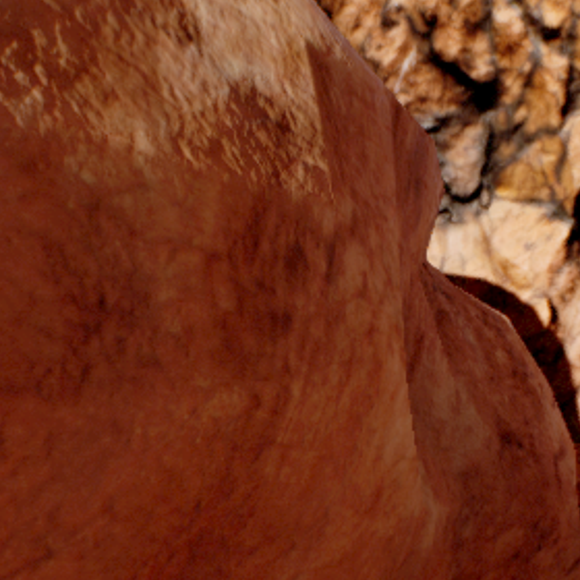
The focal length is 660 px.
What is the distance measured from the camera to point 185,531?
2.37m

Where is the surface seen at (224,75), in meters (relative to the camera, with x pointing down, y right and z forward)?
(-0.78, -0.23, 2.74)

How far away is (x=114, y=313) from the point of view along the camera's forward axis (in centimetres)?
200

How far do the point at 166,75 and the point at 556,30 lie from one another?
64.7ft

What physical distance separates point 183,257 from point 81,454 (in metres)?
0.70

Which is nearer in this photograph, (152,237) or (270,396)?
(152,237)

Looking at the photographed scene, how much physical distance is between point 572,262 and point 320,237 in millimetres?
19725

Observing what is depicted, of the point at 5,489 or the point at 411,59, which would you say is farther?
the point at 411,59

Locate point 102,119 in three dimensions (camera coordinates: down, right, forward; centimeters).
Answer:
(-47, -53, 208)

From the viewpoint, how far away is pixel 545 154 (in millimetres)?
20630

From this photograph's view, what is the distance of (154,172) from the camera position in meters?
2.18

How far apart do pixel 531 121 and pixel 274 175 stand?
19841 mm

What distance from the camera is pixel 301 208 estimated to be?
9.05 ft

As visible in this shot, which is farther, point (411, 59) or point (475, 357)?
point (411, 59)

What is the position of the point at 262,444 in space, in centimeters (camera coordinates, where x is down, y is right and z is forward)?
(61, -11, 254)

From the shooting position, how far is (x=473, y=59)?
20.9 meters

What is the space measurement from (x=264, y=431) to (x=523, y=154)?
20.7 m

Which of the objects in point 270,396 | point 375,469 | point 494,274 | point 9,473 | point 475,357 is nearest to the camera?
point 9,473

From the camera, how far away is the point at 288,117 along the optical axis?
9.68 ft

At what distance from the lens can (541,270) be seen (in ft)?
67.1

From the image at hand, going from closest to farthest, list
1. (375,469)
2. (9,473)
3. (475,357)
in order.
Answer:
(9,473), (375,469), (475,357)

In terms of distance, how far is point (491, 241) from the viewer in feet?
71.9

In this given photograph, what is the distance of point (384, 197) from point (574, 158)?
60.9 feet
